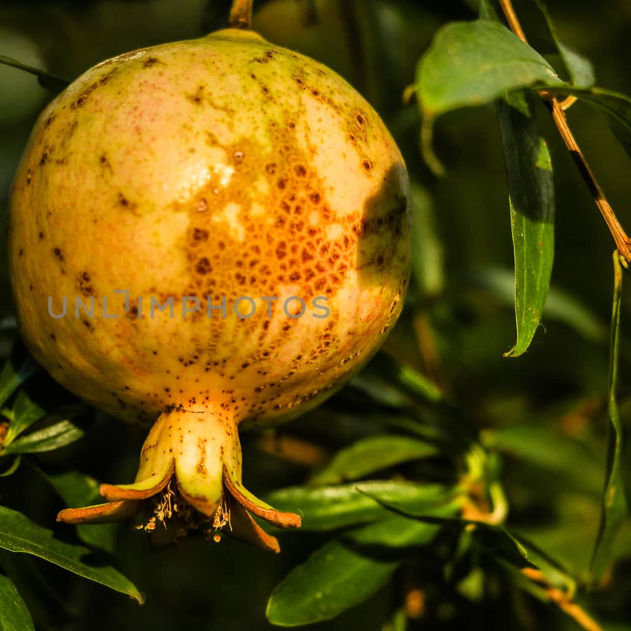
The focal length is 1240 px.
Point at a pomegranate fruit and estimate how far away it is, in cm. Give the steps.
Location: (207, 260)
Opposite edges: (172, 538), (235, 29)
Span in the image = √((235 − 172)² + (538 − 29)²) = 513 px
Actual span ≈ 9.9 cm
Distance from the camera = focal length × actual span / span in the image = 1240 × 9.9 / 513 = 23.9 cm
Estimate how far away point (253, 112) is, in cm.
23.6
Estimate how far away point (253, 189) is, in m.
0.232
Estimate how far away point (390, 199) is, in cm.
24.6
